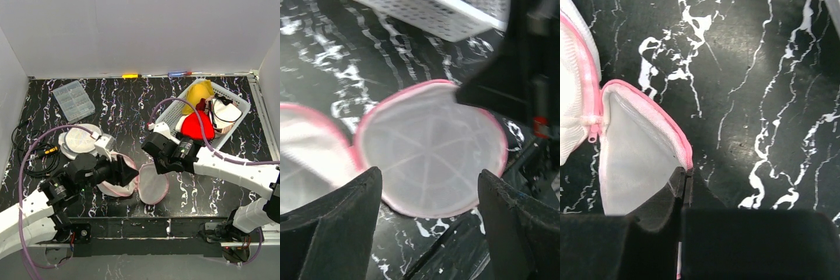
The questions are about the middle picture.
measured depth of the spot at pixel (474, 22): 0.34 m.
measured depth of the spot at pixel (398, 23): 0.38 m.
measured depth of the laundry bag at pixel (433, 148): 0.27 m.
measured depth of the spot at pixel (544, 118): 0.17 m.
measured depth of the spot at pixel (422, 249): 0.31 m.
